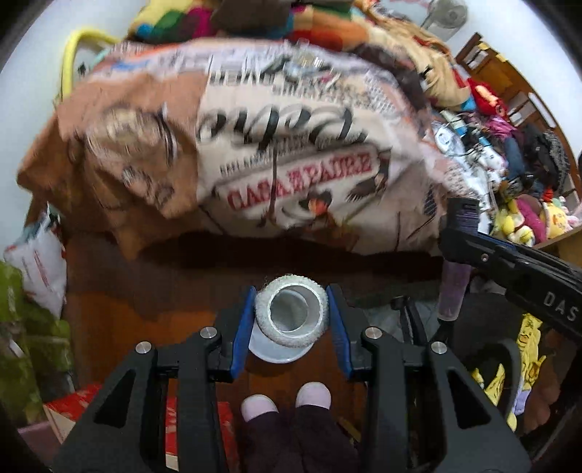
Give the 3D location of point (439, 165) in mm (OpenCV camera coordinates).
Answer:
(379, -176, 464)

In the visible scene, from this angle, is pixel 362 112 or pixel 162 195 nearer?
pixel 162 195

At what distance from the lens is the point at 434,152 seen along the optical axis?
19.41 inches

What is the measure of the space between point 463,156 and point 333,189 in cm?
56.0

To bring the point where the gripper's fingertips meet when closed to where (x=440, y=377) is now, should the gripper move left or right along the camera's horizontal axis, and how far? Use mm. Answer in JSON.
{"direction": "right", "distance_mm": 48}

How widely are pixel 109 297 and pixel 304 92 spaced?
825 mm

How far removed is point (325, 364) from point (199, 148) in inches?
28.07

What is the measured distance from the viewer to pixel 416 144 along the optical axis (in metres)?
0.374

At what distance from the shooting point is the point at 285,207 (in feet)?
1.199

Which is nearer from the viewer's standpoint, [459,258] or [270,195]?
[459,258]

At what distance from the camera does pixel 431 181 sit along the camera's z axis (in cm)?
42.6

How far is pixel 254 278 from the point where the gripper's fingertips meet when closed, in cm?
58.6

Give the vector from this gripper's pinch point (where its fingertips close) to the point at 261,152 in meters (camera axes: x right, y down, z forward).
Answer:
(-0.046, -0.162, 0.203)

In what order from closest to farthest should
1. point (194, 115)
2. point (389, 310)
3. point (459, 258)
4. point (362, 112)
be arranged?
point (459, 258)
point (194, 115)
point (362, 112)
point (389, 310)

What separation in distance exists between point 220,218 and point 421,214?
1.320 ft

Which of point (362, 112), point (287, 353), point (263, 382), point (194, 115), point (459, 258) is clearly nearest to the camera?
point (459, 258)

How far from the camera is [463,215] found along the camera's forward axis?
4.43 inches

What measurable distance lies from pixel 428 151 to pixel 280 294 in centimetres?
57.8

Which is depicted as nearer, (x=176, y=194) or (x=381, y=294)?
(x=176, y=194)

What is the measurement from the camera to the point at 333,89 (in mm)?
369

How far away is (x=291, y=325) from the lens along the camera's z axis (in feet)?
0.372

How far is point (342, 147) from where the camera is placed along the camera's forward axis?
0.345m

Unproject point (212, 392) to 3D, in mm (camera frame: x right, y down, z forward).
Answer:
(-24, 49, 53)

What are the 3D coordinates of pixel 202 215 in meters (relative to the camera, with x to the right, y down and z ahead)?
(-0.147, -0.032, 0.349)

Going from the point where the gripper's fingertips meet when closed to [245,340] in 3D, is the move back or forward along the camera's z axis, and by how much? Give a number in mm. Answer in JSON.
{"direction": "back", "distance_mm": 46}

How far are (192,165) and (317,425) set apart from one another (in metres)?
0.650

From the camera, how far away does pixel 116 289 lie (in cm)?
57.0
